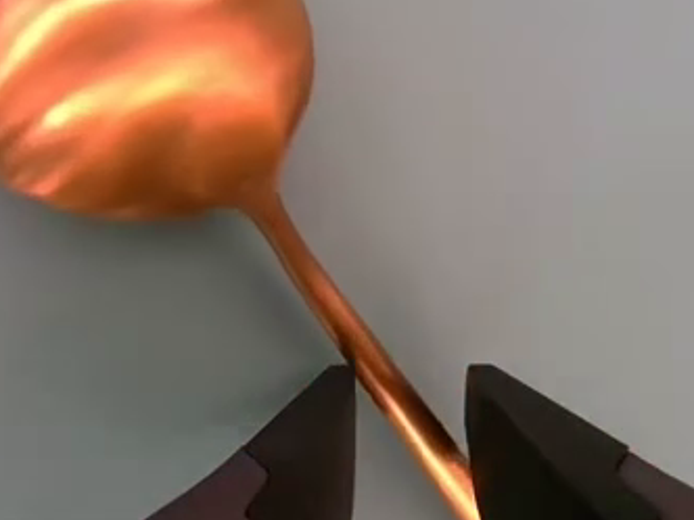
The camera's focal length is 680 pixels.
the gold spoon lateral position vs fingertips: Left by 3.8 cm.
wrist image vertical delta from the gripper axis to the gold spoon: Up by 5.2 cm.
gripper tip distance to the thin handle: 0.7 cm.
